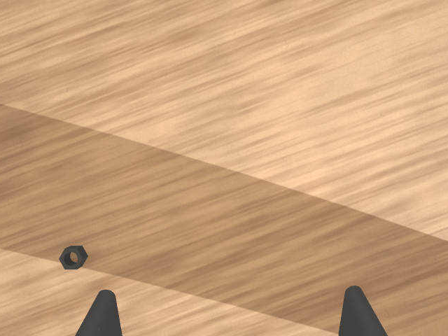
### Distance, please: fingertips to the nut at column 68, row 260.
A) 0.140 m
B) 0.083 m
A

